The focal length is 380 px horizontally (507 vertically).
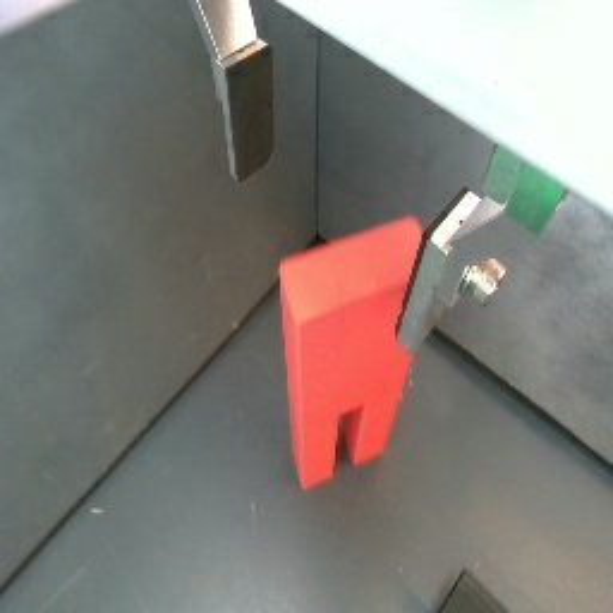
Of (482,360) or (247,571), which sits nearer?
(247,571)

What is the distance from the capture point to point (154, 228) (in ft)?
0.921

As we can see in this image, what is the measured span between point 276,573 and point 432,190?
0.811 feet

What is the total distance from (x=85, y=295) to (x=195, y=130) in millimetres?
126

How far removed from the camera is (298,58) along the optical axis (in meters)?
0.346

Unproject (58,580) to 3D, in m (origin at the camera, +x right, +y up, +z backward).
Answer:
(-0.155, -0.131, -0.239)

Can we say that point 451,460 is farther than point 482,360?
No

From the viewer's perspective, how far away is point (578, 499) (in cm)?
25.5

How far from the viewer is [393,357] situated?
0.187 metres

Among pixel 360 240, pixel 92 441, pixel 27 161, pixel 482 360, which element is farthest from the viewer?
pixel 482 360

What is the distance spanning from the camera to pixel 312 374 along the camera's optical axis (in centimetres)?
16.9

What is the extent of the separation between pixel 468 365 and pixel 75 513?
305 millimetres

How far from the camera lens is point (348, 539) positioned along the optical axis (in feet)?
0.810

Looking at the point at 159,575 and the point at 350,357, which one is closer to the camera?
the point at 350,357

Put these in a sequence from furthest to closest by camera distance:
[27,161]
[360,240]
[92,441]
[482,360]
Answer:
[482,360] → [92,441] → [27,161] → [360,240]

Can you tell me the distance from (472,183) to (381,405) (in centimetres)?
16.6

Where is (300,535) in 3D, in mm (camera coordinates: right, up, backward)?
(1, -113, -249)

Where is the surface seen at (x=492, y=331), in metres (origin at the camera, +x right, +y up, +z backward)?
(0.149, -0.013, -0.288)

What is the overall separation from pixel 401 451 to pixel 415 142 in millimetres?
191

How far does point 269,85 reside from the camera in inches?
5.07

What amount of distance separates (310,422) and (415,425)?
119 millimetres

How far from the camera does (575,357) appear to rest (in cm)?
26.2

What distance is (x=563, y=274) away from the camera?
266 mm
